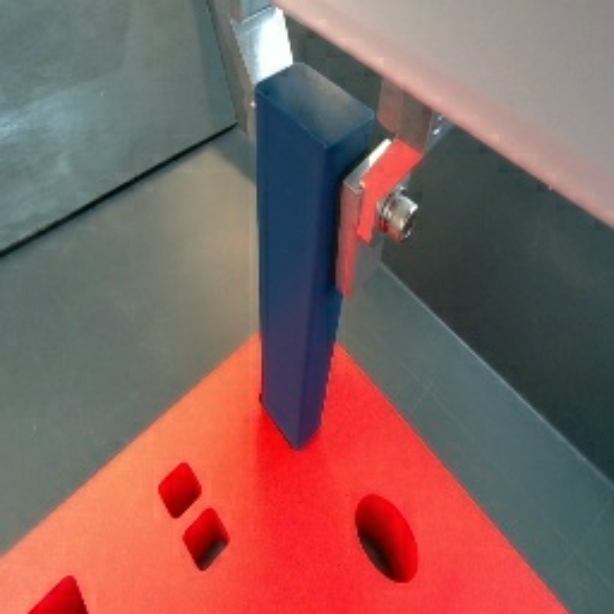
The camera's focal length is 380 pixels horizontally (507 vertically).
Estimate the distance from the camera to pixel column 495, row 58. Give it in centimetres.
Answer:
6.2 centimeters
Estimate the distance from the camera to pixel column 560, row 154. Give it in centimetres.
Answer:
6.1 centimeters
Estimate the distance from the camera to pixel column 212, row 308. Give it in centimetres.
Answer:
32.3 centimeters
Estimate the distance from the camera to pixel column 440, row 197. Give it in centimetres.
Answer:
30.6 centimeters
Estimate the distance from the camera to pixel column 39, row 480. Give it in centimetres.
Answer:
24.5 centimeters
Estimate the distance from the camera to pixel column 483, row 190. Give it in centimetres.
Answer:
28.2 centimeters
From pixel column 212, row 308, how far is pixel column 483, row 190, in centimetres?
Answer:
22.9 centimeters
